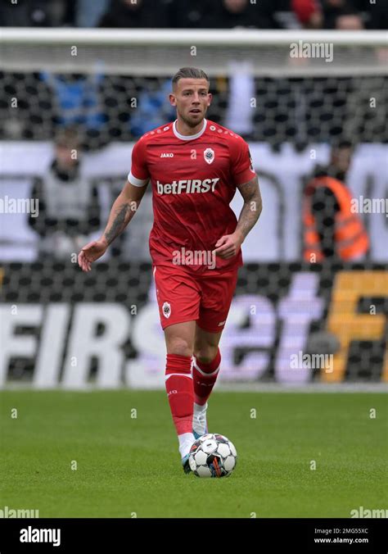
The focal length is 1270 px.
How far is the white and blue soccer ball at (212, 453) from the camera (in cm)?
780.1
